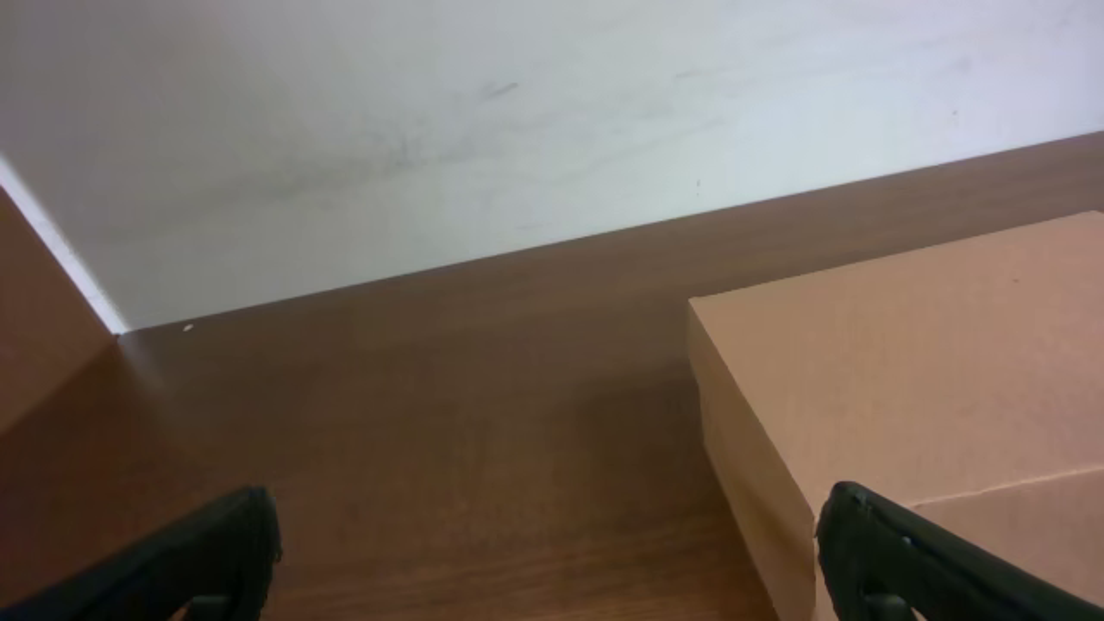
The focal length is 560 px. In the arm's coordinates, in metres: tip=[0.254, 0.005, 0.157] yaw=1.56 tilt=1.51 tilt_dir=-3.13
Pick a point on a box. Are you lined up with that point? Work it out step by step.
Box: pixel (846, 361)
Going straight down, the gripper lands: below the image
Error right in the image ≈ 0.103 m
Error up in the image ≈ 0.118 m
Image right, in the arm's axes = (cos(yaw), sin(yaw)) = (cos(1.56), sin(1.56)) = (0.011, 1.000)
Image up, in the arm's axes = (-sin(yaw), cos(yaw)) = (-1.000, 0.011)
Move = error right · image right + error up · image up = 0.103 · (0.011, 1.000) + 0.118 · (-1.000, 0.011) = (-0.117, 0.104) m
New position = tip + move = (0.254, 0.005) + (-0.117, 0.104) = (0.137, 0.109) m
Distance to move = √((-0.117)² + 0.104²) = 0.157 m
Lined up (within 0.02 m)? 0.157 ≥ 0.02, so no
